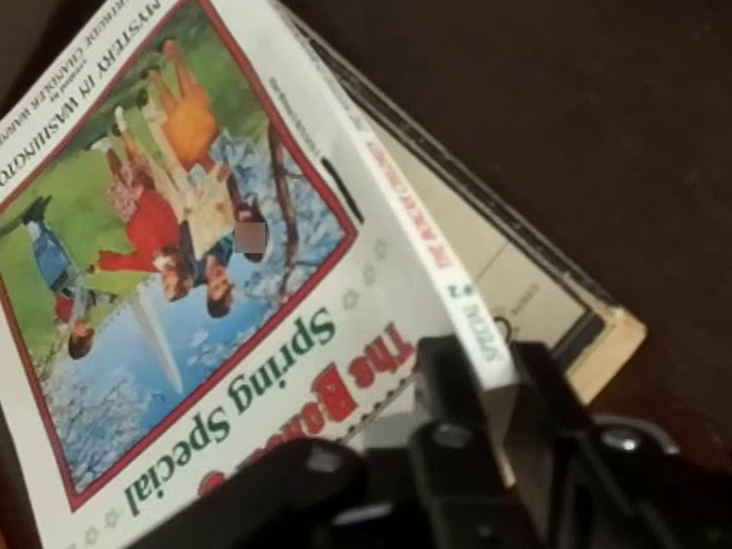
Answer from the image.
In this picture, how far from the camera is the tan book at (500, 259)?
I'd estimate 210 mm.
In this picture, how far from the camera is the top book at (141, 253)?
I'd estimate 248 mm.
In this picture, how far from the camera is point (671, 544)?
I'd estimate 97 mm.
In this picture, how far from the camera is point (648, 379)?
I'd estimate 186 mm.
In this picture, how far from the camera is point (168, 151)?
I'd estimate 252 mm.
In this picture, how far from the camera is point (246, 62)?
I'd estimate 243 mm.
